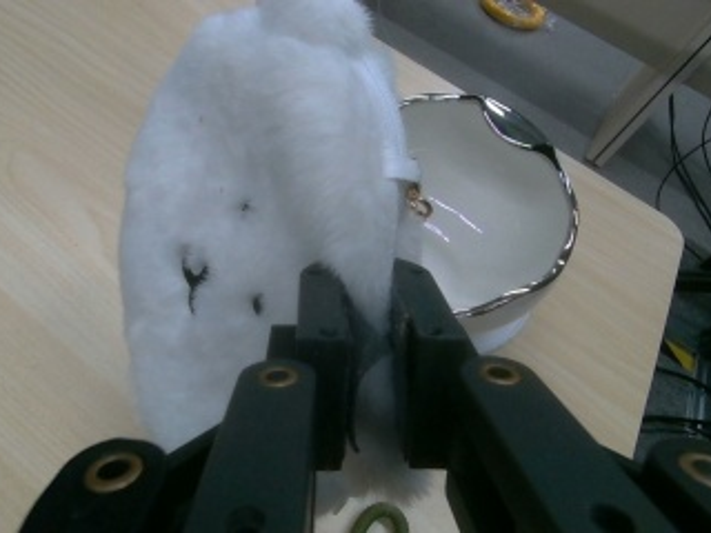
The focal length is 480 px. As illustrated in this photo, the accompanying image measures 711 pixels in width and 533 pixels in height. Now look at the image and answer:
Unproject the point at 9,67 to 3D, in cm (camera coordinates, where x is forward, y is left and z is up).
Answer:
(33.8, 25.8, 14.9)

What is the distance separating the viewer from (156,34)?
40.4 cm

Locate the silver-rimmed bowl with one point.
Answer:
[501,227]

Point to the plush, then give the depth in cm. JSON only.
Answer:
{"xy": [276, 209], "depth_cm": 10.7}

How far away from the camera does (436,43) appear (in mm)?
1906

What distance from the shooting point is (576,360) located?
34.4cm

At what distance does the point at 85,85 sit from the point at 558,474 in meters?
0.406

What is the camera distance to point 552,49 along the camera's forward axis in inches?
83.53

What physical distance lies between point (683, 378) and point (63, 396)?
1376 millimetres

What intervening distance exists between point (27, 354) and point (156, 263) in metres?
0.162

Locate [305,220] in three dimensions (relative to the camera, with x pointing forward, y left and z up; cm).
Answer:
(9.7, 1.0, 0.9)

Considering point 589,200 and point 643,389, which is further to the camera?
point 589,200

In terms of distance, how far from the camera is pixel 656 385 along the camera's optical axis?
119.8cm

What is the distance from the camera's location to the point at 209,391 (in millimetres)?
130

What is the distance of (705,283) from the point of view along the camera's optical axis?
123.2 centimetres

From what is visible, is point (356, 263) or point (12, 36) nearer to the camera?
point (356, 263)

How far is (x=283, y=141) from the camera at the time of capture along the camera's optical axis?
0.096 m

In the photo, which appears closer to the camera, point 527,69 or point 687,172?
point 687,172

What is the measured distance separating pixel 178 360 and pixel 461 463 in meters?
0.090
